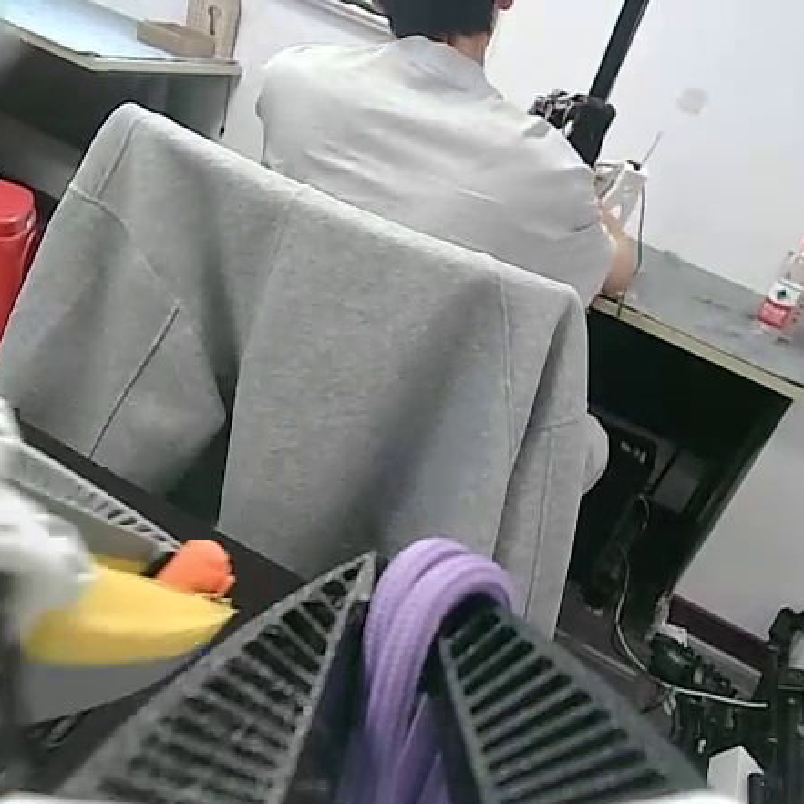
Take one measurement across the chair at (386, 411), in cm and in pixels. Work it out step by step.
True size ≈ 57.9 cm
Endpoints: (33, 262), (580, 493)
Apparent size = √((580 - 33)² + (493 - 262)²) = 594 px
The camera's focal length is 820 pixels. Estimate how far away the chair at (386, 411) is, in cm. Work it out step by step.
Depth = focal length · true size / apparent size = 820 · 57.9 / 594 = 79.9 cm
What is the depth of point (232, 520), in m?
0.852
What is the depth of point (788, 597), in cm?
199.3
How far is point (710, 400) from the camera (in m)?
1.952
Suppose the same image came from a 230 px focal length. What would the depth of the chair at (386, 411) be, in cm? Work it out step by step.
Depth = focal length · true size / apparent size = 230 · 57.9 / 594 = 22.4 cm
